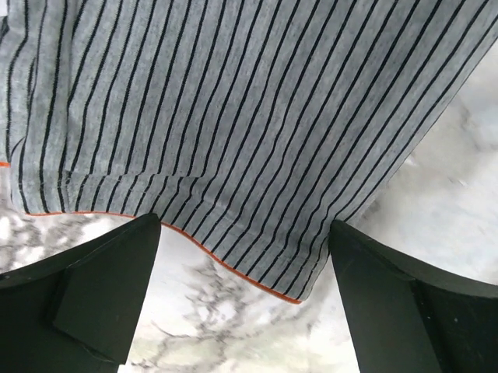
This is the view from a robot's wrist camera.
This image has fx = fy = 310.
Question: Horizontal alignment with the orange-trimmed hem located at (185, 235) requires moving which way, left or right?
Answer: left

